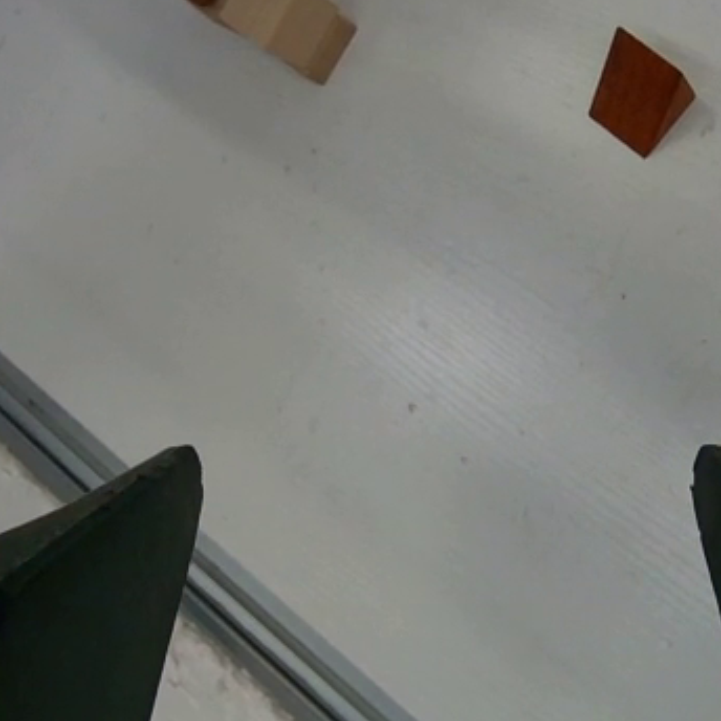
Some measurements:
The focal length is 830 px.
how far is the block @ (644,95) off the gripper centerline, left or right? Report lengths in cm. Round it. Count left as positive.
-7
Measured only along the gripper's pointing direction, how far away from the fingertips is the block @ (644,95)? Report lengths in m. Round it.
0.17
